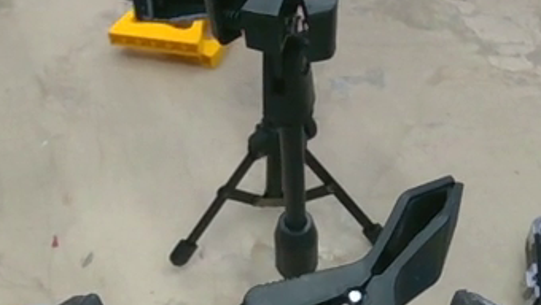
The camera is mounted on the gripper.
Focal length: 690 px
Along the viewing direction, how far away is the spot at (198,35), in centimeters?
~69 cm
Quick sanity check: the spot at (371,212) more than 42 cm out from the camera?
yep
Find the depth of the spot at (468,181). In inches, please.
~23 in
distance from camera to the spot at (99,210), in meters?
~0.58 m
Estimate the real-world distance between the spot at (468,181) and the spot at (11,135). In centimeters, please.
~42 cm
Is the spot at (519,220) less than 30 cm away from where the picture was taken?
nope
